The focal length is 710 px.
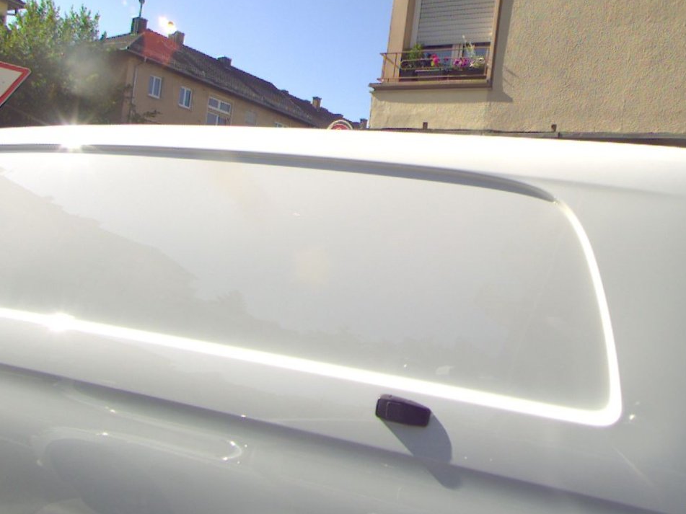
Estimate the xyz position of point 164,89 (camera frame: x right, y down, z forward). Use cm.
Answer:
(-1108, -1010, 4590)

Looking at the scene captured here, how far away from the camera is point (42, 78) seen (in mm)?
30343

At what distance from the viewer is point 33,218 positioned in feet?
8.06

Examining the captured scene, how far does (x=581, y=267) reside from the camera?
4.03 feet

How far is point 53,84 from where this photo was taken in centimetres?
3225

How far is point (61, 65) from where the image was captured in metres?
35.1

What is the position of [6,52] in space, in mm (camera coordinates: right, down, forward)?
(-13421, -7869, 29872)

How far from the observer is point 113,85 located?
44.2 m

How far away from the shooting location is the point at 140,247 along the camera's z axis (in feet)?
7.04

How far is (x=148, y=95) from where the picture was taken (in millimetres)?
45041

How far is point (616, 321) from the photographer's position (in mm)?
1405
